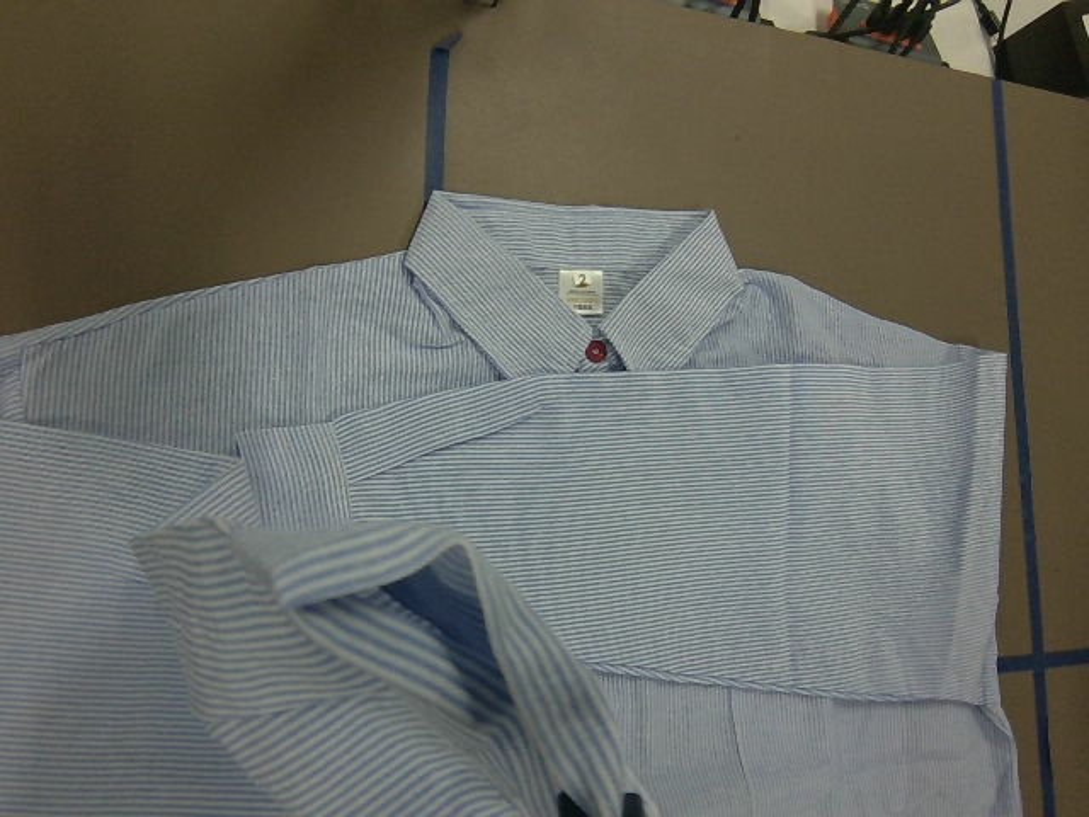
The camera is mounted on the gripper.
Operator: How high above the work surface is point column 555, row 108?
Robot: Its height is 0.0 cm.
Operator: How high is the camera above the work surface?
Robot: It's 39.1 cm up.
